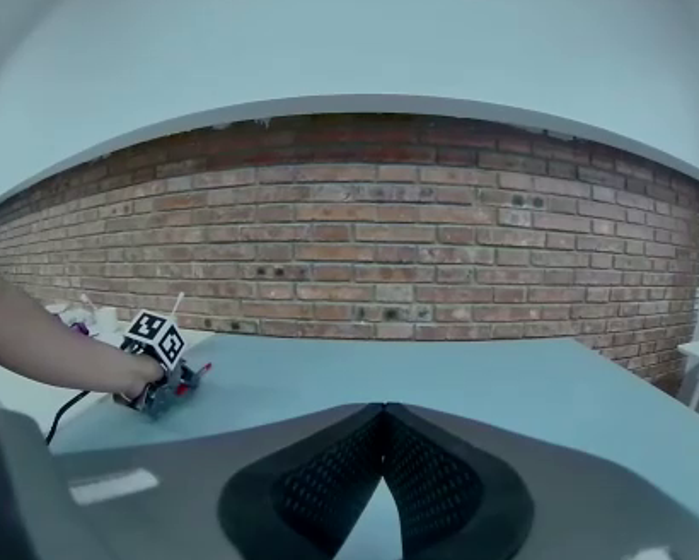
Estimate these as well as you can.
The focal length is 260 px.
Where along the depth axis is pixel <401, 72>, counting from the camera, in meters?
0.520
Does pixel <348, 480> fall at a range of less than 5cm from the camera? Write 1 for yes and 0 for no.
0
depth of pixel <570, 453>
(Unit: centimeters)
5.3
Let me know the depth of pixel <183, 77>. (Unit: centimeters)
60.4
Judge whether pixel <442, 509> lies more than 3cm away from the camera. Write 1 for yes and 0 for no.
1
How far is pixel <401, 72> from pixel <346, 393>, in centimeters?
73.6
